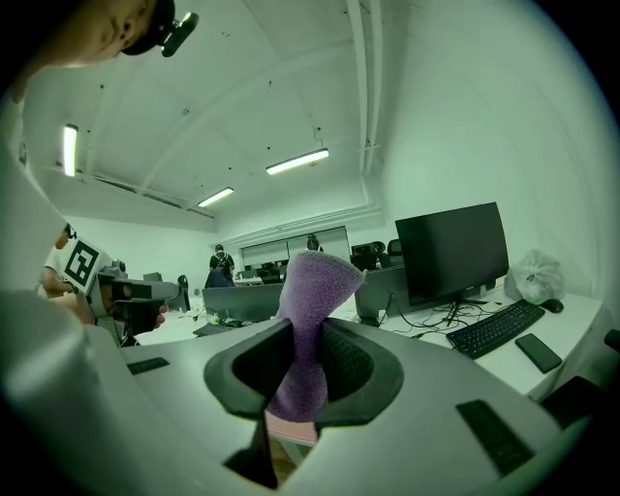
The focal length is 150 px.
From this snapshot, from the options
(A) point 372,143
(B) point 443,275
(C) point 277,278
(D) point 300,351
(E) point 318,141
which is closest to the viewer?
(D) point 300,351

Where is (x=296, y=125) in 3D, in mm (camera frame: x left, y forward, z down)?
(182, 2126, -2089)

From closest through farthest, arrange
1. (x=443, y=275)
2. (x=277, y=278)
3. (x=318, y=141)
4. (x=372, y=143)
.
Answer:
(x=443, y=275) → (x=372, y=143) → (x=318, y=141) → (x=277, y=278)

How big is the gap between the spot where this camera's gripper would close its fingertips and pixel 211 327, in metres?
0.959

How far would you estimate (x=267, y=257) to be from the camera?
462.1cm

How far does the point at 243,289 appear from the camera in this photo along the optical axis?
0.909m

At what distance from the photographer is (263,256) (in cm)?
468.6

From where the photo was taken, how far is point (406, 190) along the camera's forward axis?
6.276ft

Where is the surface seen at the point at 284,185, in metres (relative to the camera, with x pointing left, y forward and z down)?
(0.646, 3.909, -1.689)

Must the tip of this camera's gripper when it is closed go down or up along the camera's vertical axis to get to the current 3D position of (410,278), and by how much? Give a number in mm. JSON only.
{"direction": "down", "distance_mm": 81}

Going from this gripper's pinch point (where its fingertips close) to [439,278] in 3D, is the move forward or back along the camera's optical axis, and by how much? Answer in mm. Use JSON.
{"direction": "forward", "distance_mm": 378}

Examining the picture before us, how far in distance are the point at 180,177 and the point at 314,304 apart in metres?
4.356

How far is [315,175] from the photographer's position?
11.892ft

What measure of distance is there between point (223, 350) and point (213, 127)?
3.077 meters

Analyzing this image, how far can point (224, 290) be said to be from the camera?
3.185ft

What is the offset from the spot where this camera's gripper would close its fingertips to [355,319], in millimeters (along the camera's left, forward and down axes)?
(-256, 596, 331)

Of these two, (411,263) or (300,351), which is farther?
(411,263)

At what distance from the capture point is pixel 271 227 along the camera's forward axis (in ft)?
12.191

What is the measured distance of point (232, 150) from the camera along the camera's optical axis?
242.7 cm

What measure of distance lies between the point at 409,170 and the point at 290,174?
2697 millimetres

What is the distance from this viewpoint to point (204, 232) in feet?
14.726

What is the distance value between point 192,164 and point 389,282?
153.60 inches

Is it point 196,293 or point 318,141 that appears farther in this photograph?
point 318,141

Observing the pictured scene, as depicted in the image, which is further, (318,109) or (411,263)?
(318,109)

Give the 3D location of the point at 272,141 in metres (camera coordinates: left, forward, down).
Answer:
(0.660, 2.420, -1.980)

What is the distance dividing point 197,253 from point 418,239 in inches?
207.46

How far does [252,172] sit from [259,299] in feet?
10.847
